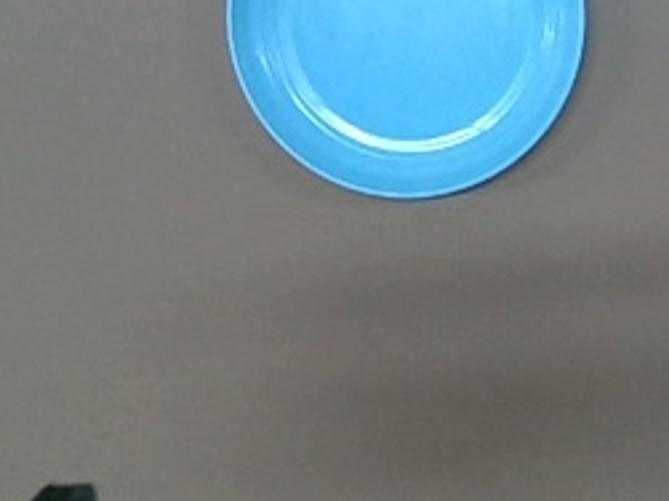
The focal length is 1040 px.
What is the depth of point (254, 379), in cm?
61.5
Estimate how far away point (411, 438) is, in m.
0.612
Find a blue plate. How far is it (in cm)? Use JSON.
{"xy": [406, 11], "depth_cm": 58.2}
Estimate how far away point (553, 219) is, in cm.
59.3
